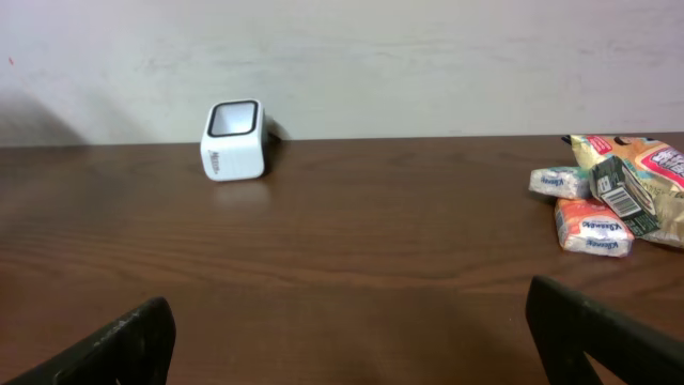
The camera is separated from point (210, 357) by 27.2 cm.
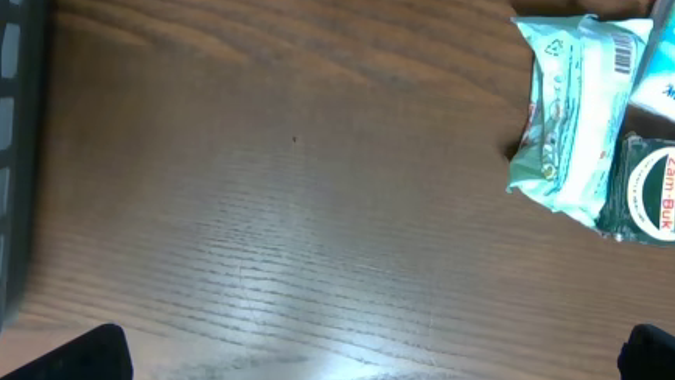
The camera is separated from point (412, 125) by 31.2 cm.
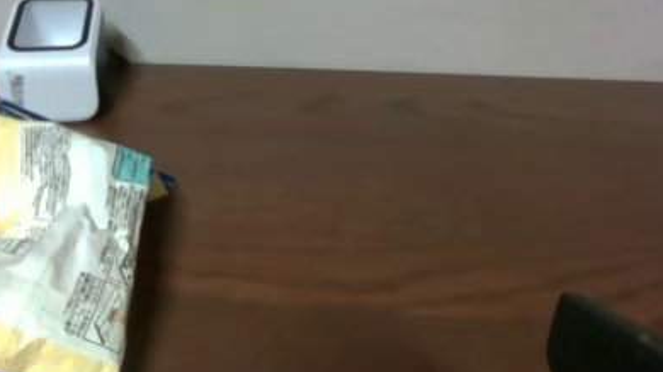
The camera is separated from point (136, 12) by 56.2 cm.
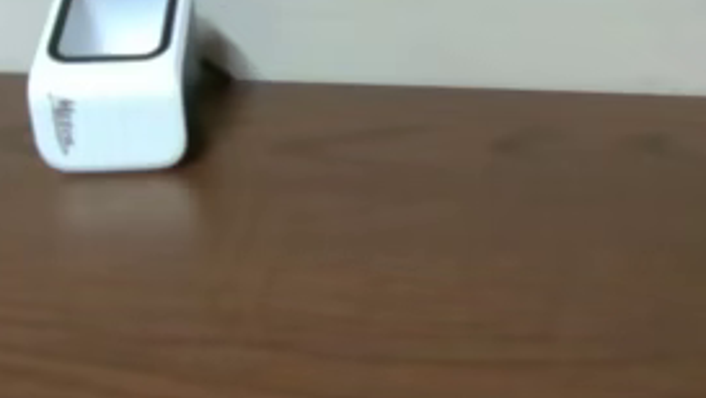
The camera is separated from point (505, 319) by 37.8 cm.
